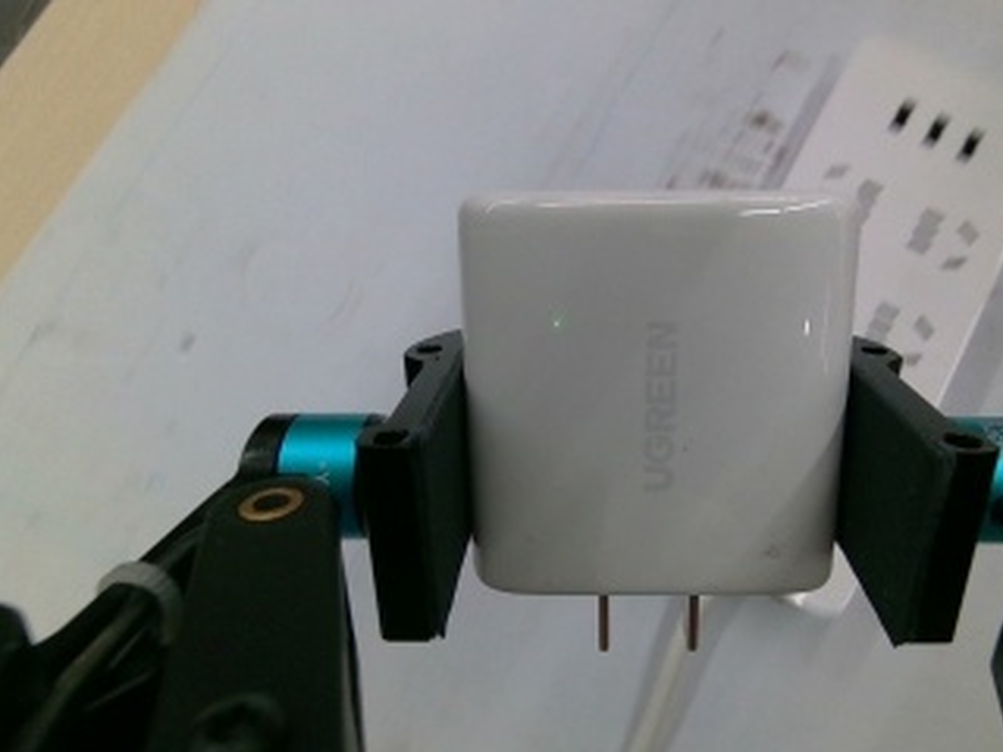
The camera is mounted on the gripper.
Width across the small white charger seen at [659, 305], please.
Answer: 5 centimeters
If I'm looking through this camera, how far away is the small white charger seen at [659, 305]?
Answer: 8 centimeters
